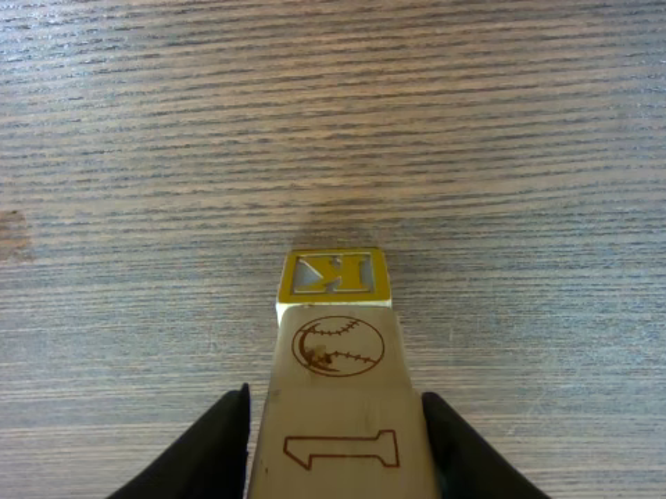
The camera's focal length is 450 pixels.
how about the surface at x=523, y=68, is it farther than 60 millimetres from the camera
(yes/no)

Yes

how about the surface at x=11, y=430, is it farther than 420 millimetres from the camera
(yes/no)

No

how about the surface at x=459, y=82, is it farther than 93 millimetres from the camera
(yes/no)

Yes

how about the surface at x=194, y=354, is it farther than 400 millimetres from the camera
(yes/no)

No

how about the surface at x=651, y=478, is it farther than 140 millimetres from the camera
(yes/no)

Yes

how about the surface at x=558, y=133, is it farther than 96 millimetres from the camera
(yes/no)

Yes

